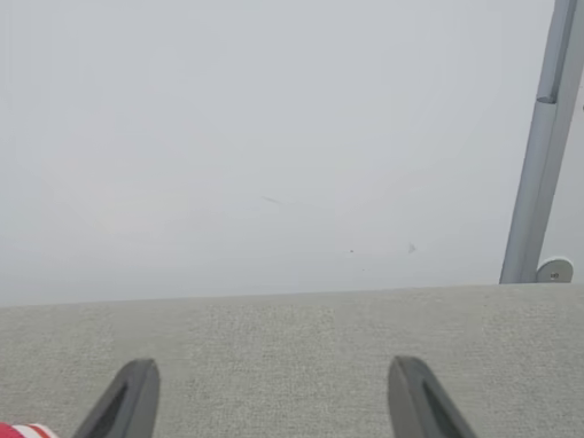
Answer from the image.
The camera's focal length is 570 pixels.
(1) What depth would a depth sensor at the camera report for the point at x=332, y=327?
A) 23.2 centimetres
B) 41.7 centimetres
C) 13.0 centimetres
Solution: B)
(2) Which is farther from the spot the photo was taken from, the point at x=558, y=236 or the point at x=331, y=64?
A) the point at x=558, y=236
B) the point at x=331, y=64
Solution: A)
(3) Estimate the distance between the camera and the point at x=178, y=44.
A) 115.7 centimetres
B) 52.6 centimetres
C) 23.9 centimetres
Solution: B)
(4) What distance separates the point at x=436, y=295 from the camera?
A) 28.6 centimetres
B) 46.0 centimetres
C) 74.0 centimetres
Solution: B)
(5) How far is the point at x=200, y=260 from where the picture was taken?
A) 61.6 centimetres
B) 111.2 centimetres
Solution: A)
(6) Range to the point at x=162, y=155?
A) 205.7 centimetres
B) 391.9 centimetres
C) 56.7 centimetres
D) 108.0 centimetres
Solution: C)
